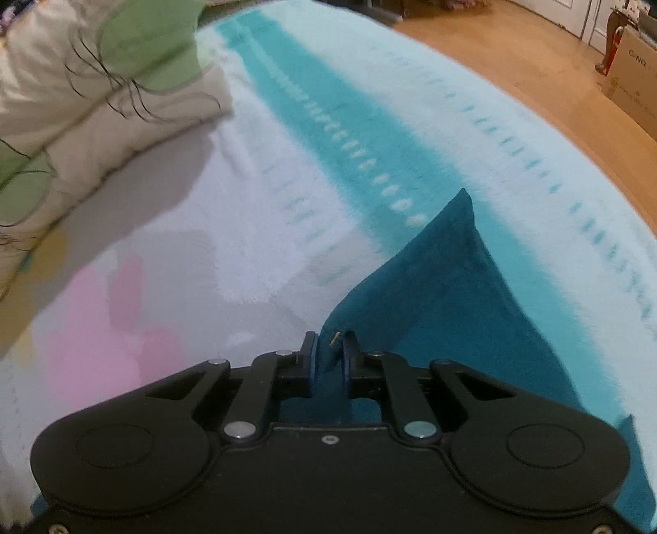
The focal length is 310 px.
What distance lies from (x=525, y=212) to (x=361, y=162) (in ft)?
0.507

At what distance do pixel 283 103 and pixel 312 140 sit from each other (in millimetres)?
81

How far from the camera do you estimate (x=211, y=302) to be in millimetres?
238

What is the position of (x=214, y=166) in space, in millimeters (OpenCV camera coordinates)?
(-128, -118, 291)

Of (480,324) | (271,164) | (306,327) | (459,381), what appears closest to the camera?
(459,381)

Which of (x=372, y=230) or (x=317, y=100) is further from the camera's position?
(x=317, y=100)

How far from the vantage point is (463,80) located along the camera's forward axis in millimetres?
299

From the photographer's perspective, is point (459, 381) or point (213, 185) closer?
point (459, 381)

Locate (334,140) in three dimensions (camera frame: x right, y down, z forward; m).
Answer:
(-0.001, -0.135, 0.281)

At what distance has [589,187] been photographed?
230 mm

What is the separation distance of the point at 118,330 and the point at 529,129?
471 mm

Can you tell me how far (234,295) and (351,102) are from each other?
235 mm

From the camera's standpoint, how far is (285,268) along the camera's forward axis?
9.46 inches

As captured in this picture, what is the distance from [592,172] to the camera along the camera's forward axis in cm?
23.5

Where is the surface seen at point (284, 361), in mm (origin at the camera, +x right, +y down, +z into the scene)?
(-17, 27, 98)

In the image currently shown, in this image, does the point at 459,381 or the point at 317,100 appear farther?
the point at 317,100

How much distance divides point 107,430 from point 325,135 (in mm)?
297

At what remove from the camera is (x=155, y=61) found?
23.8 cm

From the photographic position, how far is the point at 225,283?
0.794 feet

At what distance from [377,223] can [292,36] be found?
15.05 inches

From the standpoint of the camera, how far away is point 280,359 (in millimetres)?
97

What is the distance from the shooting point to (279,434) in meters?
0.057

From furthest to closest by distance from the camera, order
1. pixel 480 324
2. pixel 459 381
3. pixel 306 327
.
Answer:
pixel 306 327 > pixel 480 324 > pixel 459 381
